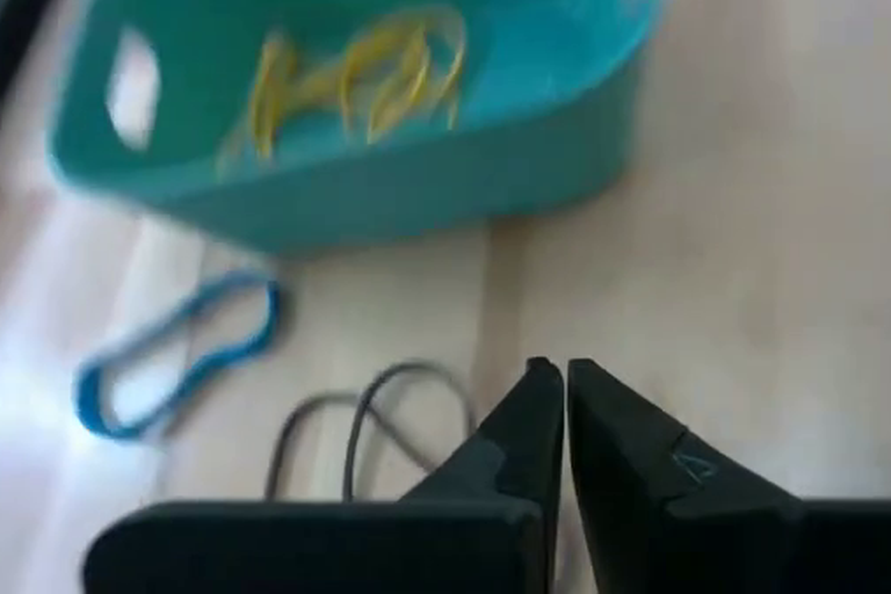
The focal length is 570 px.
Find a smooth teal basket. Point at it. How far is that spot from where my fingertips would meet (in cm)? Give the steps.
Where the fingertips would meet: pixel (565, 383), depth ≈ 11.0 cm
Smooth teal basket: pixel (561, 14), depth ≈ 18.5 cm
Ahead = object depth − fingertip depth = 18.5 − 11.0 = 7.5 cm
Right of the fingertips ≈ 0.6 cm
Down from the fingertips ≈ -10.7 cm
Total distance = √(ahead² + right² + down²) = √(7.5² + 0.6² + (-10.7)²) = 13.1 cm
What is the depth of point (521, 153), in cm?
13.2
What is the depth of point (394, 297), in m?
0.17
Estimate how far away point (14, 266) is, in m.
0.21
